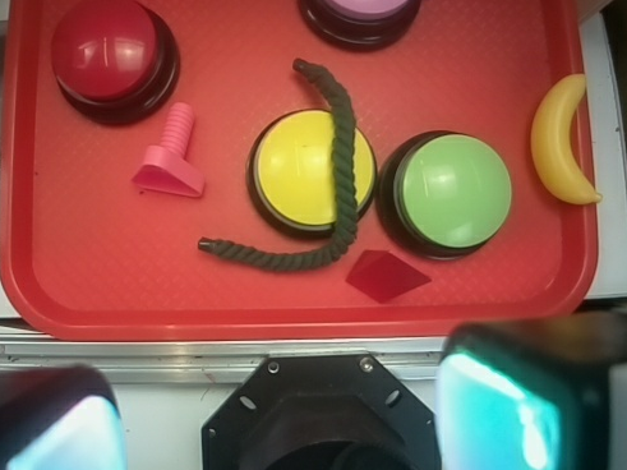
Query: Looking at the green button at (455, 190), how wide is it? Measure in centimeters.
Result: ~7.3 cm
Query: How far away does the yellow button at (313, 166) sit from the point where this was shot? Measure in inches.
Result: ~10.0 in
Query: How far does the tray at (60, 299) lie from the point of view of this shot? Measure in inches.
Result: ~11.2 in
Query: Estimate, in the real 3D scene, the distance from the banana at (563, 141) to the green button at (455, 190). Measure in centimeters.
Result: ~10.2 cm
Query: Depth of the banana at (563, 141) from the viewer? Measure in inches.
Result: ~11.3 in
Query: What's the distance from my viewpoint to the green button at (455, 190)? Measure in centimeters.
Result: ~26.1 cm
